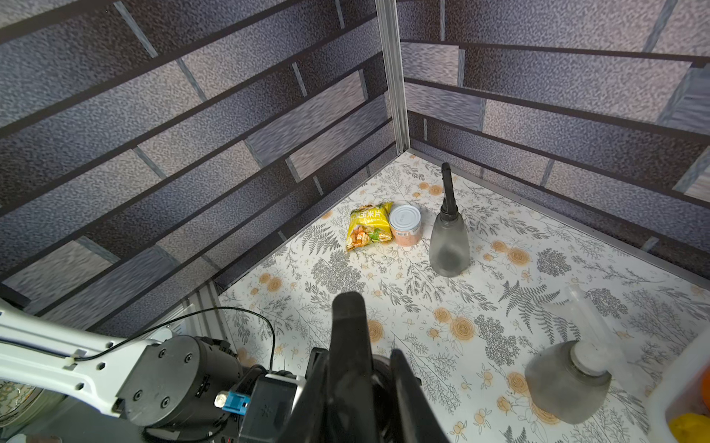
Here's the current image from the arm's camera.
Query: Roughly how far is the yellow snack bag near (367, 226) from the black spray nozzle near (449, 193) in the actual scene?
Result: 24.6cm.
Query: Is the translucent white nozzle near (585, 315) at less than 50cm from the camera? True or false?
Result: True.
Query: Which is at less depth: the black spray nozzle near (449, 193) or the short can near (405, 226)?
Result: The black spray nozzle.
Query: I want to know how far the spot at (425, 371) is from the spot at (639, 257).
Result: 45.7cm.
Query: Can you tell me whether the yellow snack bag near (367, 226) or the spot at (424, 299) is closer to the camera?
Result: The spot at (424, 299).
